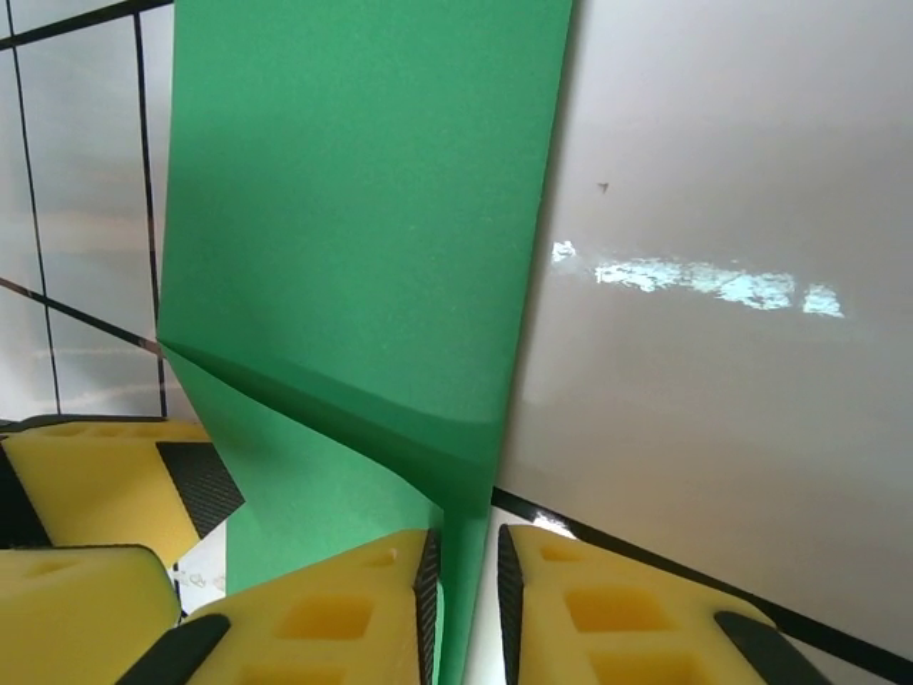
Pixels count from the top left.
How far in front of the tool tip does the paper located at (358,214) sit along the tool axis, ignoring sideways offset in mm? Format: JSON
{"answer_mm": 47}

